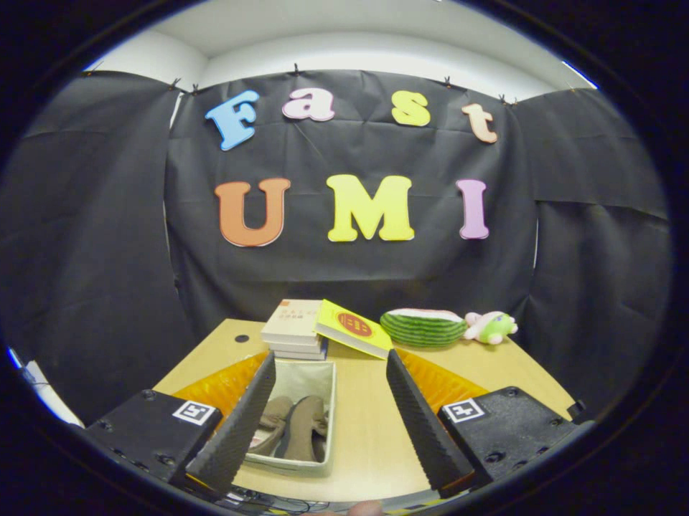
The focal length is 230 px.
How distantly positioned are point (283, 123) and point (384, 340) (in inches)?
41.75

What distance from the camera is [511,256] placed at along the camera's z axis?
94.8 cm

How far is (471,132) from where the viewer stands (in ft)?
2.86

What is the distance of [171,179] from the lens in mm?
818

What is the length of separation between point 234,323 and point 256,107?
1134 mm

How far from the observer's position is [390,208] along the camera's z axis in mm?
926

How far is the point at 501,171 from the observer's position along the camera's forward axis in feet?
2.92

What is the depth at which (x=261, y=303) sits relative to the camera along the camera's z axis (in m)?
0.94

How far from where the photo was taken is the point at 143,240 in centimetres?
74.8

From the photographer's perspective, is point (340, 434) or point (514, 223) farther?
point (514, 223)

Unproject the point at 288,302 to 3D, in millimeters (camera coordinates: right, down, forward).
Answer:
(-205, 184, 828)

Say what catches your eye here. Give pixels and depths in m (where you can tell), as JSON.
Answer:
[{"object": "pale wooden counter", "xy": [365, 430], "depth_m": 0.359}, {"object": "orange translucent sheet", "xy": [437, 380]}, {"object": "green striped watermelon-slice plush", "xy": [423, 328], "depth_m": 0.683}, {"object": "black cloth wall", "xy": [100, 287]}, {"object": "open light-grey fabric storage box", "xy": [319, 376], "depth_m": 0.419}]

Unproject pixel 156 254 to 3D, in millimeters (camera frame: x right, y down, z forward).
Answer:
(-848, -32, 816)

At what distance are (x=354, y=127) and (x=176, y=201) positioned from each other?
2.855ft

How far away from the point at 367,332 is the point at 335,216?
1.708 feet

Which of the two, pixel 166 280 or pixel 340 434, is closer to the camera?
pixel 340 434

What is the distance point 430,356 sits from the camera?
25.70 inches
